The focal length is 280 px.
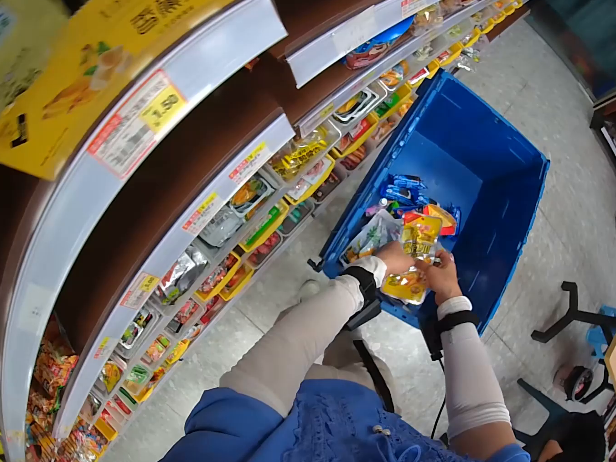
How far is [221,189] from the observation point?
35.0 cm

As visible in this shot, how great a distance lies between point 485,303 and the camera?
2.140 feet

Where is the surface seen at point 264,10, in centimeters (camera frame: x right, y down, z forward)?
(-3.5, -14.9, 14.5)

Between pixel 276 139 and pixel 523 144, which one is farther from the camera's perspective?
pixel 523 144

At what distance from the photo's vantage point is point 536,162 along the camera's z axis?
22.63 inches

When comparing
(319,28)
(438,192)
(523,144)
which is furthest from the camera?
(438,192)

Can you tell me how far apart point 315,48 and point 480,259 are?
770 mm

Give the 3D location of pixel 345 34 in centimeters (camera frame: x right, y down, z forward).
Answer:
(3.4, -21.9, 25.4)

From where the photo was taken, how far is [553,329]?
1108 mm

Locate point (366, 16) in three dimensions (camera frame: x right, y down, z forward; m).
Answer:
(0.059, -0.249, 0.248)

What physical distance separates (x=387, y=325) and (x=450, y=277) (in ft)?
2.840

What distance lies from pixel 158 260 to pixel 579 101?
270.3 centimetres

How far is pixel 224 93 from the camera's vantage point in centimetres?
36.2

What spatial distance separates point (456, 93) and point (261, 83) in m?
0.530

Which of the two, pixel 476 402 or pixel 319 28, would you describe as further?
pixel 476 402

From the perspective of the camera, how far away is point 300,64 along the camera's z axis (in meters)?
0.248

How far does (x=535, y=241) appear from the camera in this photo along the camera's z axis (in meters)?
1.245

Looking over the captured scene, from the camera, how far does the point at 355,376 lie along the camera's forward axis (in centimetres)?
43.4

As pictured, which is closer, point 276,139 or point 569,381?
point 276,139

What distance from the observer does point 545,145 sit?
1.242 meters

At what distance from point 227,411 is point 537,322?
1825 mm

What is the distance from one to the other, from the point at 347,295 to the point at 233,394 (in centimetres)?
20.1

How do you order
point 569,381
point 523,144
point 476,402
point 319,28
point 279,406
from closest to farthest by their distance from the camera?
1. point 279,406
2. point 319,28
3. point 476,402
4. point 523,144
5. point 569,381
